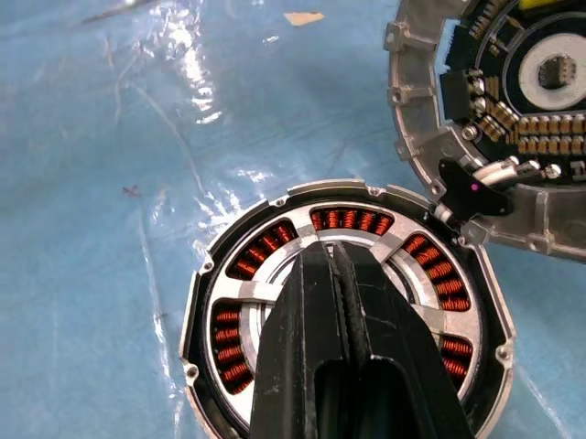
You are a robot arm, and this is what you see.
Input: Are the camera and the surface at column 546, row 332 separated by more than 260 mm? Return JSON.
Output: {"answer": false}
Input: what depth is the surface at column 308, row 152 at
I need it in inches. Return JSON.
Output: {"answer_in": 7.9}
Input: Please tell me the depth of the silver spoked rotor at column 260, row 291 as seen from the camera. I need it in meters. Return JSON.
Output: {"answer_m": 0.111}
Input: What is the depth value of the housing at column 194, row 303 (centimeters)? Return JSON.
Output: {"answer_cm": 11.2}
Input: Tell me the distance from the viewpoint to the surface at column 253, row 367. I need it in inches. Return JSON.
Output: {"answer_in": 3.8}
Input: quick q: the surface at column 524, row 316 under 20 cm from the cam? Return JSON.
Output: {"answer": true}
